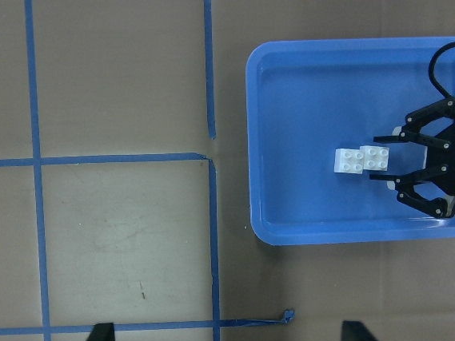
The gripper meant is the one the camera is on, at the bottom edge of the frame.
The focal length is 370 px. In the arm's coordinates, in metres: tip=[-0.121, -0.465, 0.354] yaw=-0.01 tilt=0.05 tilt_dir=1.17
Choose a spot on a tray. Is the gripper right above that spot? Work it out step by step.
Tray: pixel (322, 96)
Going straight down, the gripper lands at: (206, 217)
Offset right in the image ≈ 0.162 m
Offset up in the image ≈ 0.167 m
Image right, in the arm's axes = (cos(yaw), sin(yaw)) = (cos(-0.01), sin(-0.01)) = (1.000, -0.010)
Image up, in the arm's axes = (-sin(yaw), cos(yaw)) = (0.010, 1.000)
Move = offset right * image right + offset up * image up = 0.162 * (1.000, -0.010) + 0.167 * (0.010, 1.000) = (0.164, 0.165) m
Goal = tip + move = (-0.121, -0.465) + (0.164, 0.165) = (0.043, -0.300) m
Distance to move = sqrt(0.164^2 + 0.165^2) = 0.233 m
Lined up (within 0.02 m)? 0.233 >= 0.02, so no
